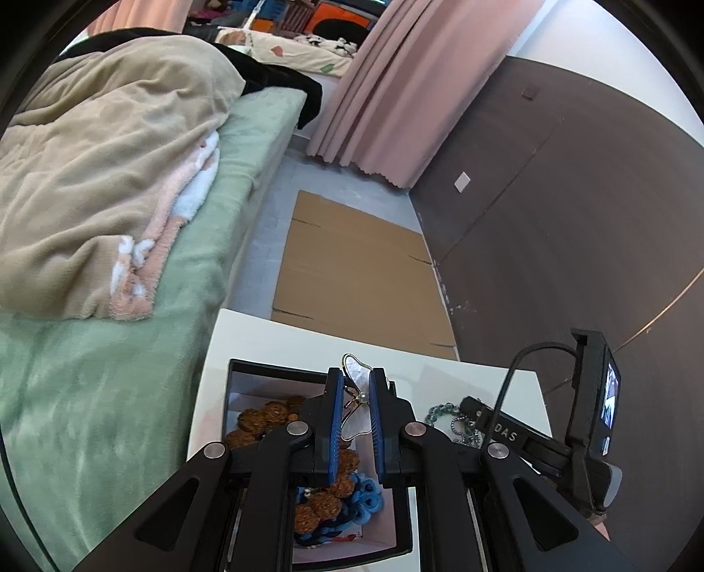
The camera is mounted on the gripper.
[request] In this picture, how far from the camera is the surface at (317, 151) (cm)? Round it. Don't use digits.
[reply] one hundred twenty-nine centimetres
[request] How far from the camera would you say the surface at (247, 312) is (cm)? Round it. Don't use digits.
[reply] seventy-one centimetres
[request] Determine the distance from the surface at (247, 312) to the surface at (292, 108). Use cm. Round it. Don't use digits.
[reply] sixty-three centimetres
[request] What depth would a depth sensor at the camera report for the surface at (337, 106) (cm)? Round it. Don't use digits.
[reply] one hundred eight centimetres
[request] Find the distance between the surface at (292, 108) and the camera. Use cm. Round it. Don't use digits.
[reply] sixty-five centimetres
